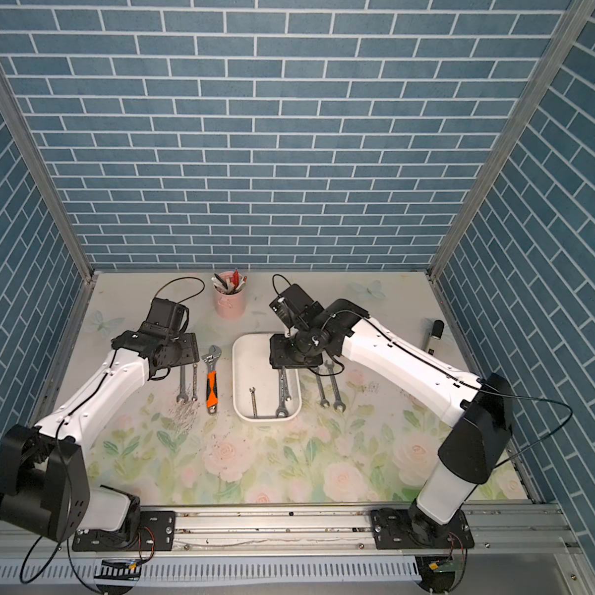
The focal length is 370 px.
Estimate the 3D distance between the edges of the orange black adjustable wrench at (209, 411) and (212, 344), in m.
0.186
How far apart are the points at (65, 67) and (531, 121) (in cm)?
107.2
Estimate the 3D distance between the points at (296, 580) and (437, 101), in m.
1.078
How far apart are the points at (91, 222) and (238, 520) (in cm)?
90.5
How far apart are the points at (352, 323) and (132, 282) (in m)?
0.860
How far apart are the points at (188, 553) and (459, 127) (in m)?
1.149
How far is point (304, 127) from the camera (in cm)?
89.3
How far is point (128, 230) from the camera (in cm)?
113.9
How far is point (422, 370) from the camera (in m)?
0.500
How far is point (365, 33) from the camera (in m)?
0.751
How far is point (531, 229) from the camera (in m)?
0.853
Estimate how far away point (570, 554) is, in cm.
73.3
